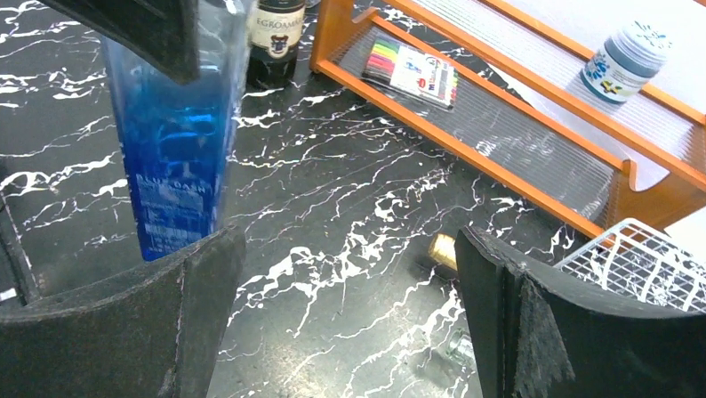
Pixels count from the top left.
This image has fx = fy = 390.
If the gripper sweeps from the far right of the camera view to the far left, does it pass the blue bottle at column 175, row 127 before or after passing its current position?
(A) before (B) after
B
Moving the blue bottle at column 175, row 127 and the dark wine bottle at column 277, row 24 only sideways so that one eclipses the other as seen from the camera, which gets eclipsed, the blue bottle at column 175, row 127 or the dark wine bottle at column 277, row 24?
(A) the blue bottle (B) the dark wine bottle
B
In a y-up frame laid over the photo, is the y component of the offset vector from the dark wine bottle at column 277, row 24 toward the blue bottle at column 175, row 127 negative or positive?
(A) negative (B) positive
A
